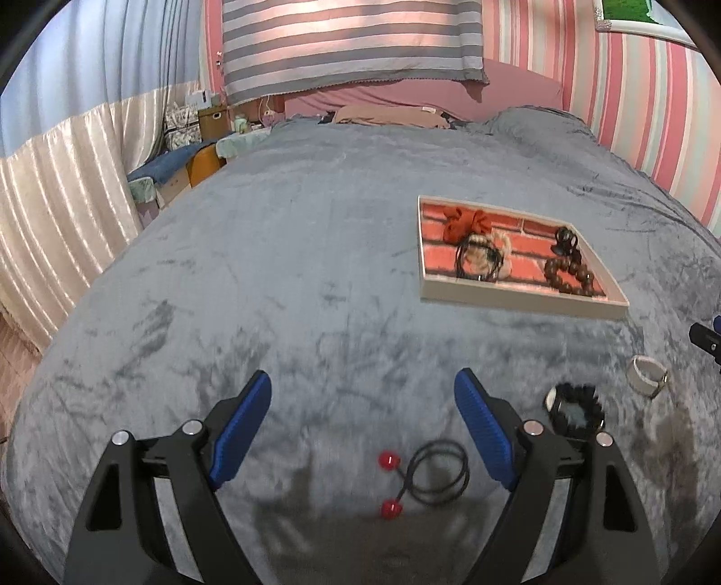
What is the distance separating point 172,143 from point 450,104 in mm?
1885

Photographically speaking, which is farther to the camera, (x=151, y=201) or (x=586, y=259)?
(x=151, y=201)

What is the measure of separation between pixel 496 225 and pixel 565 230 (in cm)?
13.6

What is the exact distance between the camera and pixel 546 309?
11.47 inches

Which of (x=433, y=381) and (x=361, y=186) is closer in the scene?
(x=433, y=381)

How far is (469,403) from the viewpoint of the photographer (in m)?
0.10

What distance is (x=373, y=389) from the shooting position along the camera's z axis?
0.23m

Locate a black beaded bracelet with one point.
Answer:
(575, 410)

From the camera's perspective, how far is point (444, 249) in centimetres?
39.8

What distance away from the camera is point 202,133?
1.48 meters

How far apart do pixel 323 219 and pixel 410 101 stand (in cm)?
153.2

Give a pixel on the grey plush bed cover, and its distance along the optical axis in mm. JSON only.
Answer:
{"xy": [280, 252], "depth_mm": 394}

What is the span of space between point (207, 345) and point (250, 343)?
0.05m

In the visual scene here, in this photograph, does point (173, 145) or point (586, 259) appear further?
point (173, 145)

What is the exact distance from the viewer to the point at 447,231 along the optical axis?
1.332 feet

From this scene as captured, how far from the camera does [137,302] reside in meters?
0.31

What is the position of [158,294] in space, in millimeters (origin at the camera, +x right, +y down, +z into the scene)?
(-295, -2, 326)

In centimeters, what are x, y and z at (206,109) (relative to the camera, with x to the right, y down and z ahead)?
(-110.4, -132.8, 142.3)

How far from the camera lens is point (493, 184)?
63.2 centimetres
